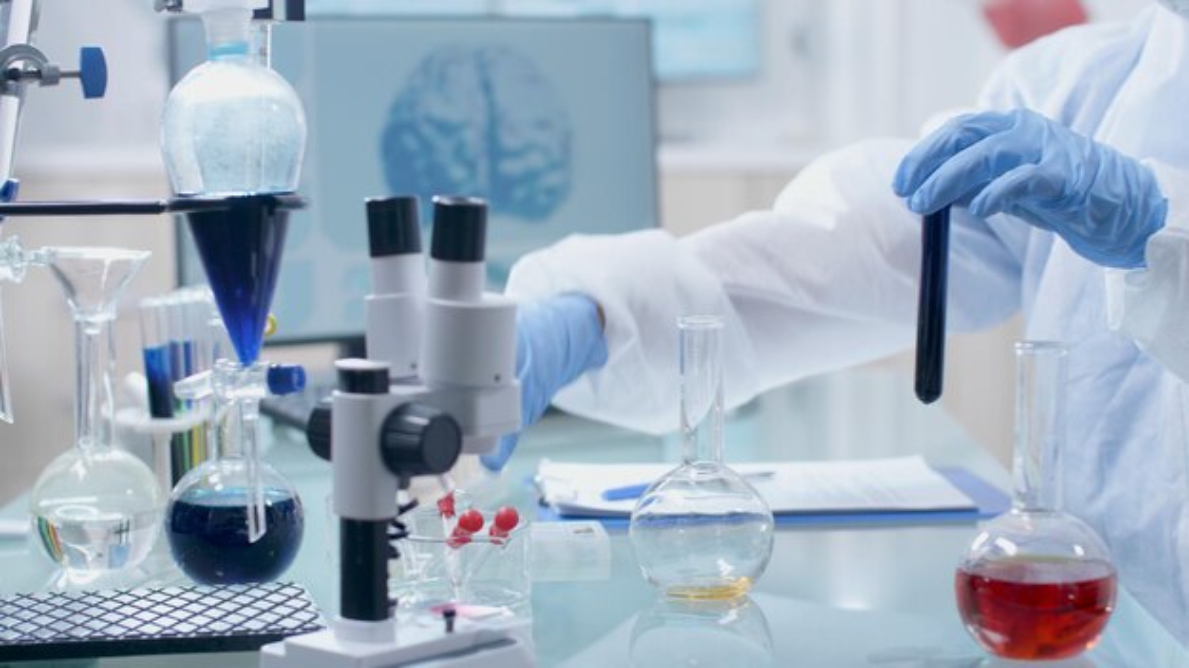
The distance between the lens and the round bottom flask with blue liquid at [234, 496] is 4.5 feet.
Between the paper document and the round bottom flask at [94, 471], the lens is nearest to the round bottom flask.
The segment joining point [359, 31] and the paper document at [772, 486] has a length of 2.3 feet.
